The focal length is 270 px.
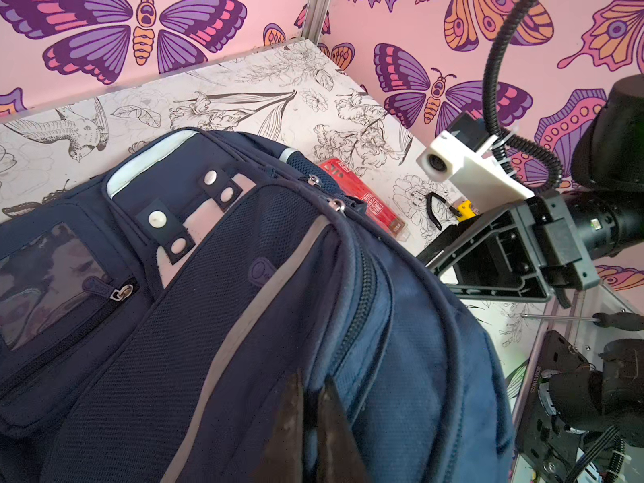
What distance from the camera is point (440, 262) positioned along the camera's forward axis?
0.659 ft

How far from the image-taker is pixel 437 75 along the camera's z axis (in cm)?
55.9

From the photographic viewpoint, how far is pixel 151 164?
12.10 inches

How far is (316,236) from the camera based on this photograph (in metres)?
0.148

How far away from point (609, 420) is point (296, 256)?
40.6cm

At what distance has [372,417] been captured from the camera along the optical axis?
95 mm

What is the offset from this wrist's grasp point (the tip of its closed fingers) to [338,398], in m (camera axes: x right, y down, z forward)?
(0.010, -0.007, -0.017)

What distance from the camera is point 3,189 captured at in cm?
29.1

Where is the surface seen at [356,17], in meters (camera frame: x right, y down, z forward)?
(0.077, -0.468, 0.600)

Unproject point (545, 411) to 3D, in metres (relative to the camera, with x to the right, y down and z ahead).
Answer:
(0.297, 0.212, 0.381)

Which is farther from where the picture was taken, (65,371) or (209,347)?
(65,371)

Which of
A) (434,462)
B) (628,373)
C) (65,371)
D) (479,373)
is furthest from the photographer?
(628,373)

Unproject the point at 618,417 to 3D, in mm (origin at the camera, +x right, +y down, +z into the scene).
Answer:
(311, 173, 306)

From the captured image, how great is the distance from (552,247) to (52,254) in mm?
427

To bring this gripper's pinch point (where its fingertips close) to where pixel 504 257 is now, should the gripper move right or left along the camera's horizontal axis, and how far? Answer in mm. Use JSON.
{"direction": "right", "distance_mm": 134}

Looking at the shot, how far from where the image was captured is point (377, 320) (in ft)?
0.356

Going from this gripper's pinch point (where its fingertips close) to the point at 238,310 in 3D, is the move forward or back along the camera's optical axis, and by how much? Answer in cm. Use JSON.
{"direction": "forward", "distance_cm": 7.0}

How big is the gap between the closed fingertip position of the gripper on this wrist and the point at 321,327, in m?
0.021

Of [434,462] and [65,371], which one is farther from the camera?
[65,371]

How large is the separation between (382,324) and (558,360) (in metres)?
0.478

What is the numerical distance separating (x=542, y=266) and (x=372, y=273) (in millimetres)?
145

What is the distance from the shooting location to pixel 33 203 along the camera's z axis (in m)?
0.296

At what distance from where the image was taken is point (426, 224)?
0.485 meters

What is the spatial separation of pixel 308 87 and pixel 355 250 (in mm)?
531

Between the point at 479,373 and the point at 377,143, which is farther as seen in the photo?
the point at 377,143

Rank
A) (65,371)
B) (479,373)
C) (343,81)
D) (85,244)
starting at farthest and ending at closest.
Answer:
(343,81)
(85,244)
(65,371)
(479,373)

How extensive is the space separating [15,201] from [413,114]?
695 mm
